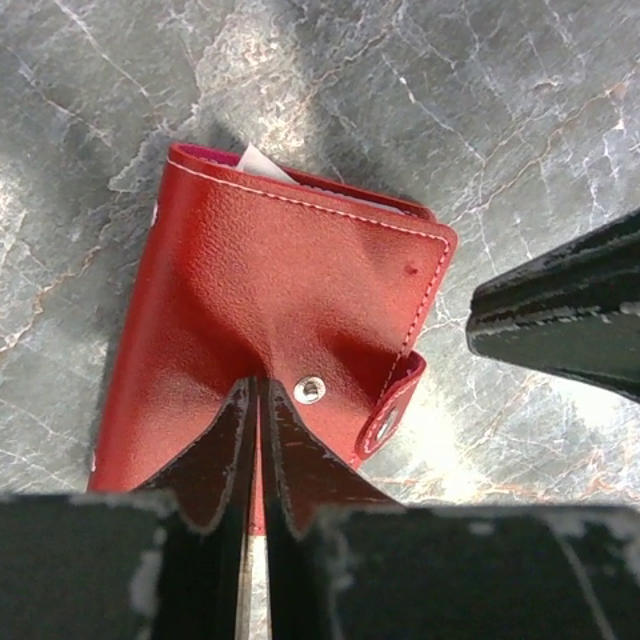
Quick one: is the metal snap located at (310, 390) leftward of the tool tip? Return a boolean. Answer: false
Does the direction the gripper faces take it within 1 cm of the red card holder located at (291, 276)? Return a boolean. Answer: false
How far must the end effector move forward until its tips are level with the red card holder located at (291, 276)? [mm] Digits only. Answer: 15
